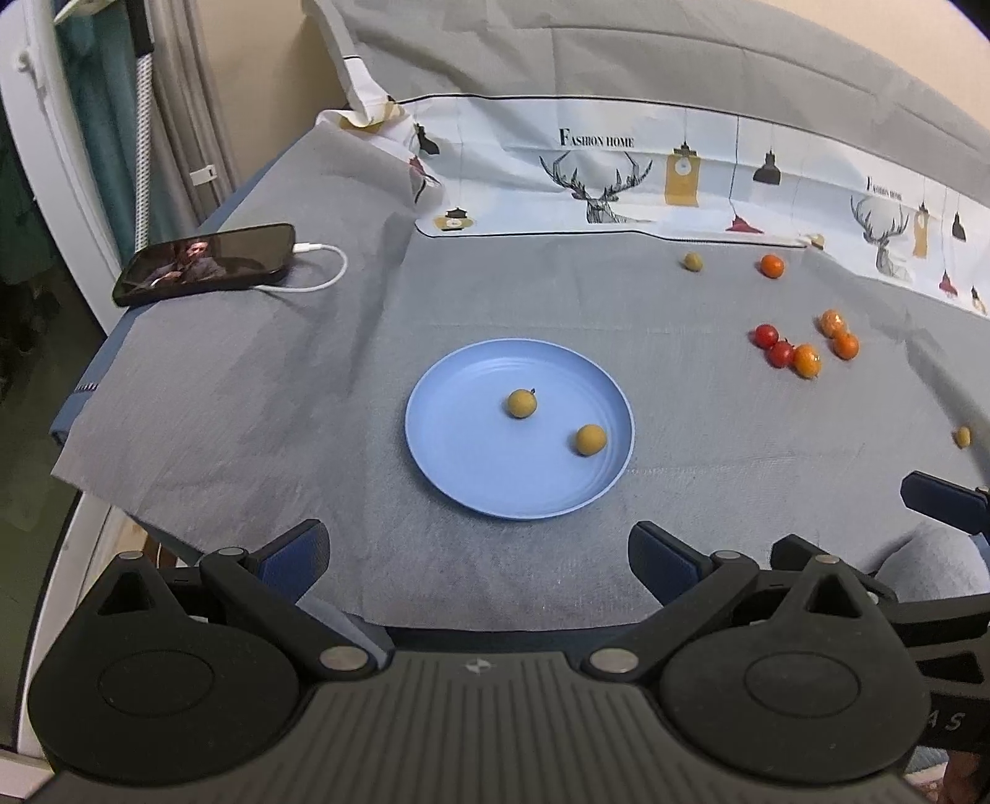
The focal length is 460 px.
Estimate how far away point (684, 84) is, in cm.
55.0
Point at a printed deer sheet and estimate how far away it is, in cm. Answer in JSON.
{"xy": [619, 180], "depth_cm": 68.2}
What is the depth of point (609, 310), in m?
0.533
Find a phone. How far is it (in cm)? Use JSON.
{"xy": [208, 265], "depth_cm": 31.0}
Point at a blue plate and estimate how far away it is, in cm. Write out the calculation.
Pixel: (458, 477)
Endpoints: (404, 429), (633, 429)
Size in the image = 633 − 404 = 229 px
True size ≈ 20.0 cm
Distance from the camera = focal length × true size / size in the image = 460 × 20.0 / 229 = 40.2 cm
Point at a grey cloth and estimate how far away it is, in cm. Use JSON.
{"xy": [260, 396], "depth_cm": 29.0}
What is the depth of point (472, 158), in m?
0.658
